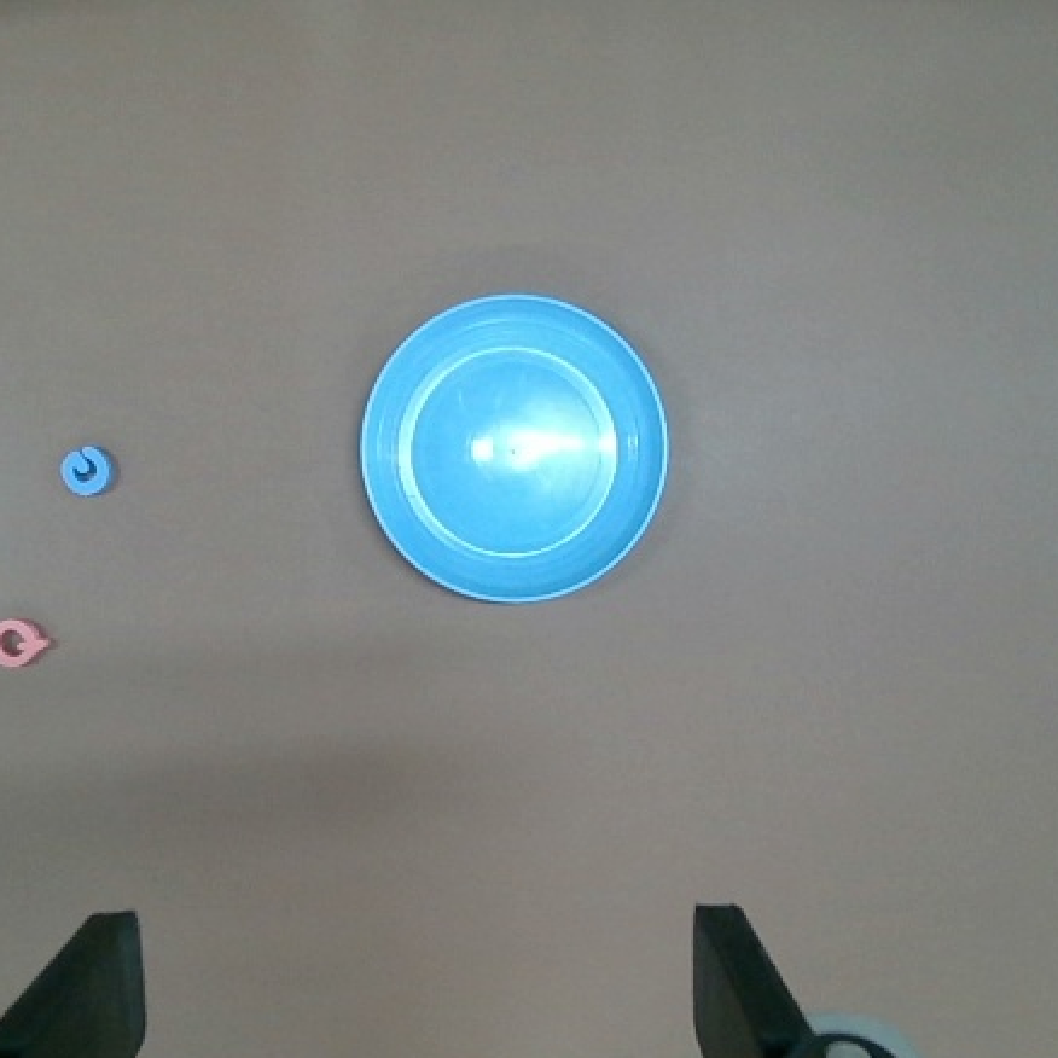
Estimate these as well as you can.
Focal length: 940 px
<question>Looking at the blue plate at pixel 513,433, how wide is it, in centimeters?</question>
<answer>Around 19.7 centimeters across.</answer>
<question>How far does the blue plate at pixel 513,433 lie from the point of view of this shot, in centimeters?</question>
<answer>About 61.9 centimeters.</answer>
